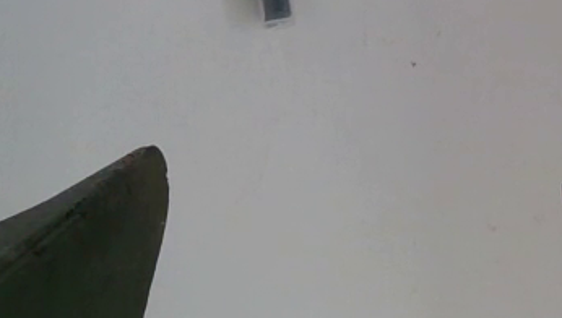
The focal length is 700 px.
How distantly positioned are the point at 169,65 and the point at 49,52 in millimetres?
65

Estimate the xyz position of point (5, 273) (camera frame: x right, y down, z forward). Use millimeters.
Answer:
(-33, 13, 91)

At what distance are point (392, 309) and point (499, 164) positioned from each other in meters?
0.11

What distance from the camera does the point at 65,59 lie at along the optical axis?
0.40 metres

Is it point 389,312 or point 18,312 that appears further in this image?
point 389,312

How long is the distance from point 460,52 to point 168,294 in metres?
0.22

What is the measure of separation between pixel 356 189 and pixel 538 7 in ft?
0.54

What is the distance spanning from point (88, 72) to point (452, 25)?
8.48 inches

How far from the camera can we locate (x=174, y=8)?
0.41 meters

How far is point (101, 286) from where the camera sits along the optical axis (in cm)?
12.0

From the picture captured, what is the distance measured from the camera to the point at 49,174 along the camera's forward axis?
39.6 cm

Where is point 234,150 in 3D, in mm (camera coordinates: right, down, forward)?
(-25, -6, 404)

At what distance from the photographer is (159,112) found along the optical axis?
0.40m

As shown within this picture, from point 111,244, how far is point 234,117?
0.28 m

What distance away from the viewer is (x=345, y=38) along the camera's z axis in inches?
16.27

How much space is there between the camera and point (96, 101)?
0.40 metres

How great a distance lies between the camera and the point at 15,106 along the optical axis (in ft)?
1.30

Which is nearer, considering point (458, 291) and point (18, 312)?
point (18, 312)

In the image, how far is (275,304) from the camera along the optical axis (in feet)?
1.30

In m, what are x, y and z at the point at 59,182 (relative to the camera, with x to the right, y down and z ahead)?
(-0.117, 0.011, 0.396)
